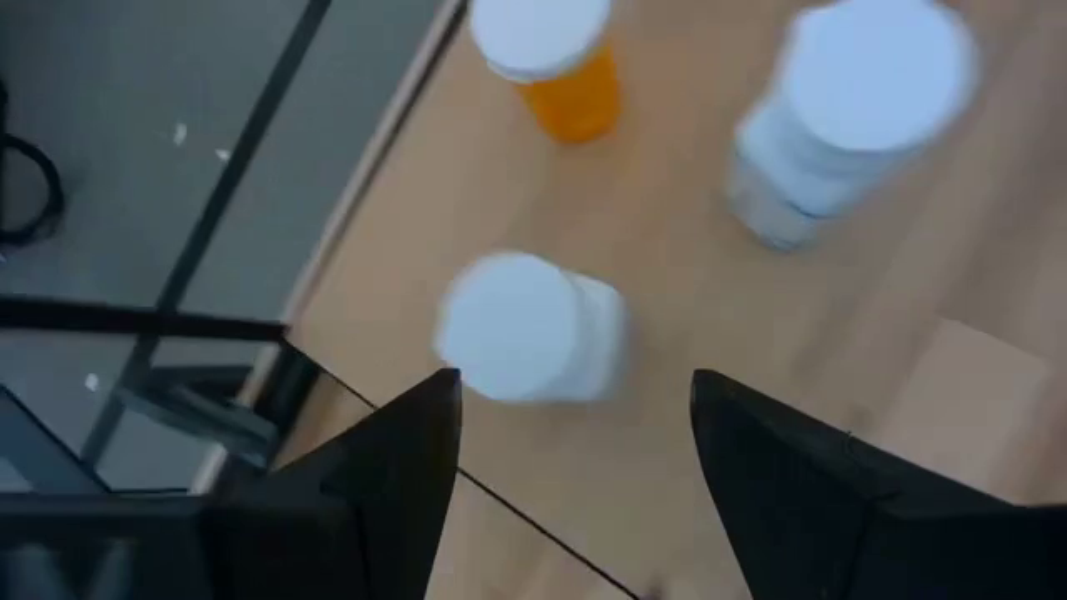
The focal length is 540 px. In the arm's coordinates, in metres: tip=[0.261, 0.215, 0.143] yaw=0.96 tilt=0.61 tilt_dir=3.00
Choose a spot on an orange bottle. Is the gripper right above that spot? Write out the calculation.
Orange bottle: at (539, 35)
Spot straight below the gripper: (659, 402)
Error right in the image: about -0.020 m
Error up in the image: about 0.112 m
Image right, in the arm's axes = (cos(yaw), sin(yaw)) = (cos(0.96), sin(0.96)) = (0.574, 0.819)
Image up, in the arm's axes = (-sin(yaw), cos(yaw)) = (-0.819, 0.574)
Move = error right * image right + error up * image up = -0.020 * (0.574, 0.819) + 0.112 * (-0.819, 0.574) = (-0.103, 0.048) m
Goal = tip + move = (0.261, 0.215) + (-0.103, 0.048) = (0.158, 0.263) m
Distance to move = sqrt((-0.103)^2 + 0.048^2) = 0.114 m
Lined up (within 0.02 m)? 0.114 >= 0.02, so no
